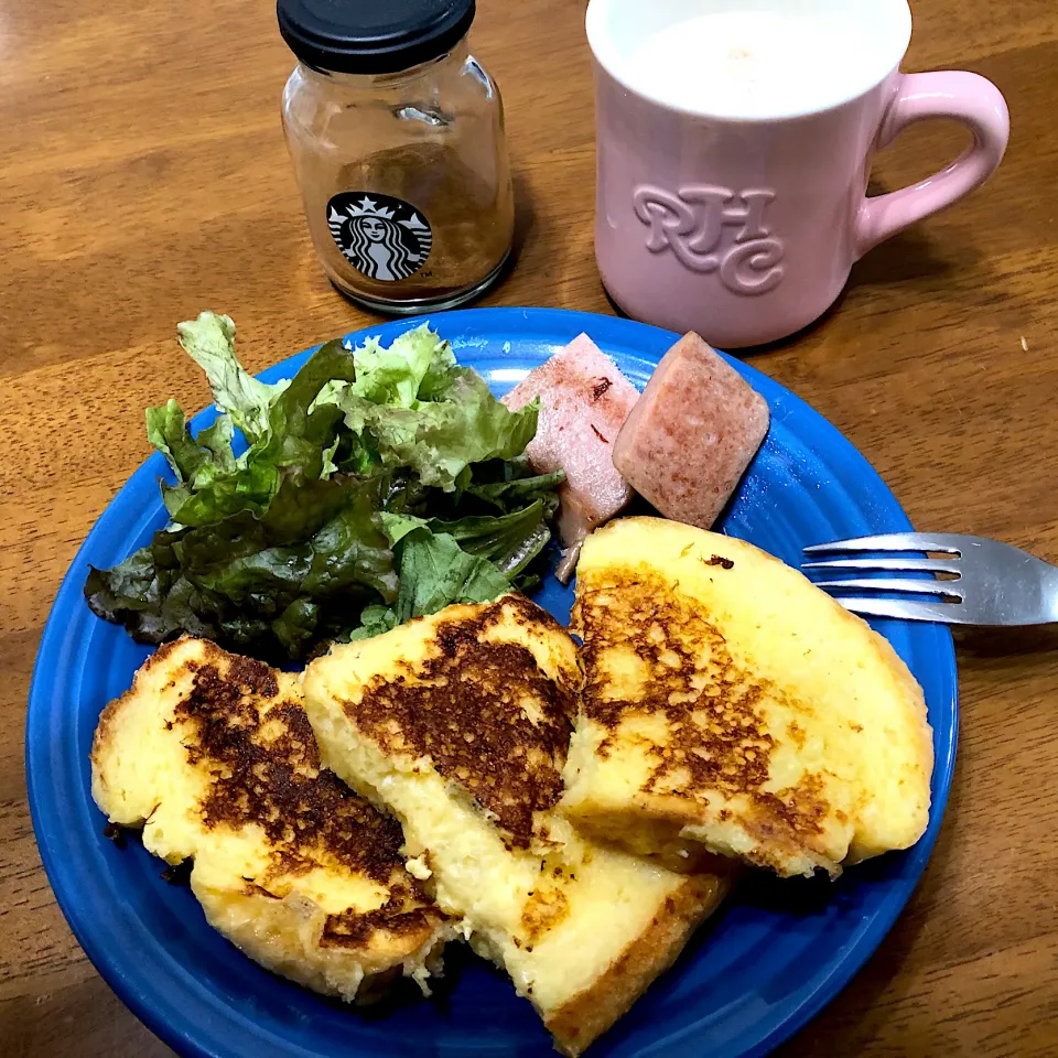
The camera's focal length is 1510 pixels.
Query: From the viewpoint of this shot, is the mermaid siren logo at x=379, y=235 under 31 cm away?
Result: no
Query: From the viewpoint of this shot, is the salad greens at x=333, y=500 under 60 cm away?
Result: yes
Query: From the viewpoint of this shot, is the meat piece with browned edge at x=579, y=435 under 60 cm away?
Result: yes
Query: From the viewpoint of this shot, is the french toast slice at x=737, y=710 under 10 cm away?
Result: no
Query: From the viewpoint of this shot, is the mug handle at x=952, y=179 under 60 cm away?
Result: yes
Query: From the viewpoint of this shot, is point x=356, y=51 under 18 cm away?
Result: no
